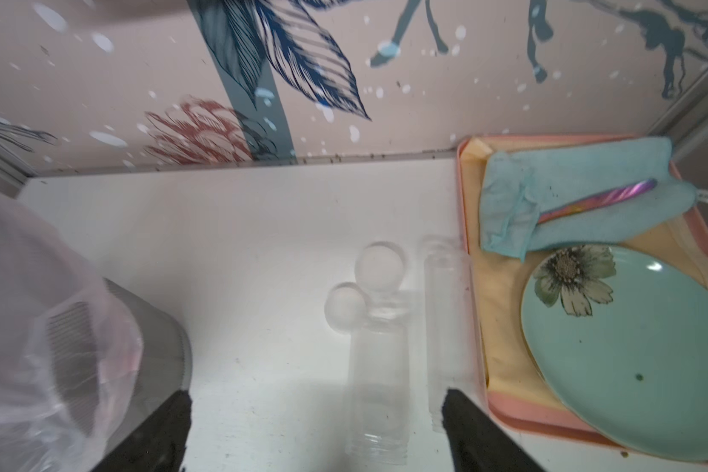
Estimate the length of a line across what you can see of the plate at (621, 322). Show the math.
Actual size ~ 19.7 cm
Opposite edges: (621, 247), (621, 444)
Size in the image = 444 - 247 = 197 px
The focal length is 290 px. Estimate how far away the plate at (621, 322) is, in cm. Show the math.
Distance = focal length * actual size / size in the image = 290 * 19.7 / 197 = 29.0 cm
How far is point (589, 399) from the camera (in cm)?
28.7
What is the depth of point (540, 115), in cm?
43.5
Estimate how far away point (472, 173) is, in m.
0.436
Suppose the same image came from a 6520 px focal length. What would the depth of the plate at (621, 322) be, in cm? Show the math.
Distance = focal length * actual size / size in the image = 6520 * 19.7 / 197 = 652.0 cm
